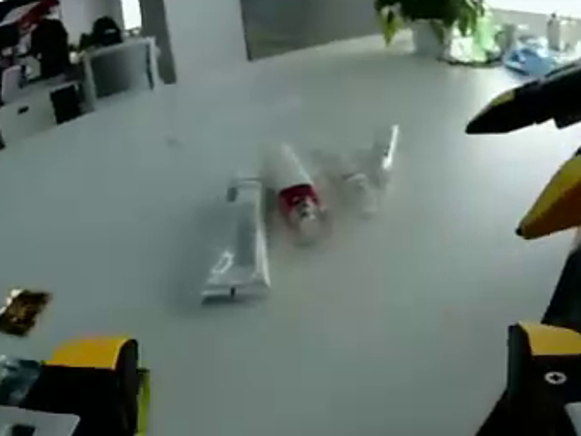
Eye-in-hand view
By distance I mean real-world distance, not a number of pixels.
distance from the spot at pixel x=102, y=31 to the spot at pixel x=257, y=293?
224.7 cm

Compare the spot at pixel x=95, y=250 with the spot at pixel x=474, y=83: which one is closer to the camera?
the spot at pixel x=95, y=250

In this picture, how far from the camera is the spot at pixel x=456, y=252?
30.0 cm

